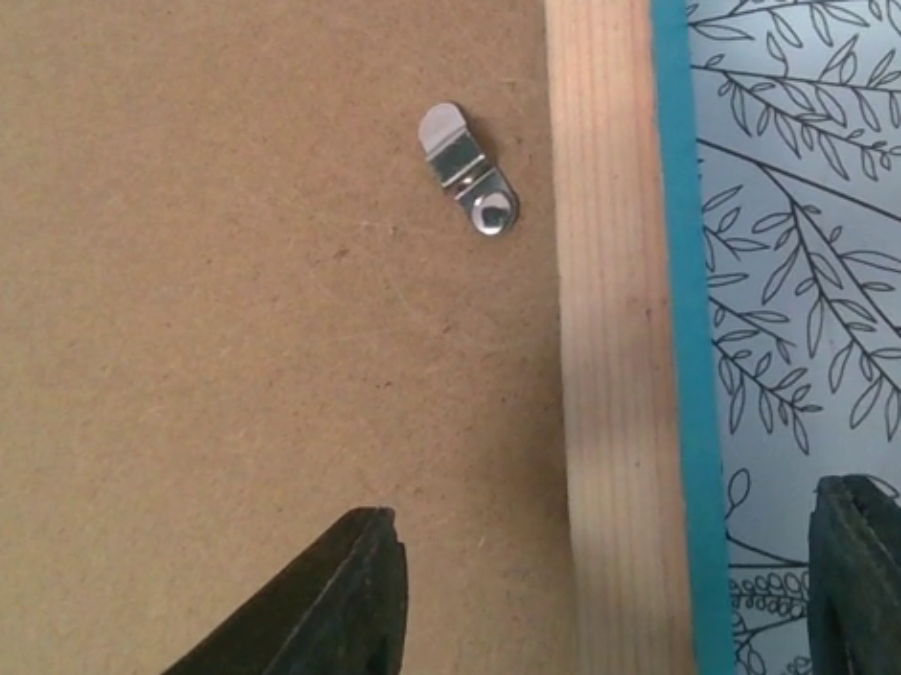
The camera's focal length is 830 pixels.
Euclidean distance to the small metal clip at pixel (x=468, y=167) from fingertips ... 2.3 in
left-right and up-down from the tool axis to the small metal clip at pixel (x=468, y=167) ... left: 0.6 in, up: 1.2 in
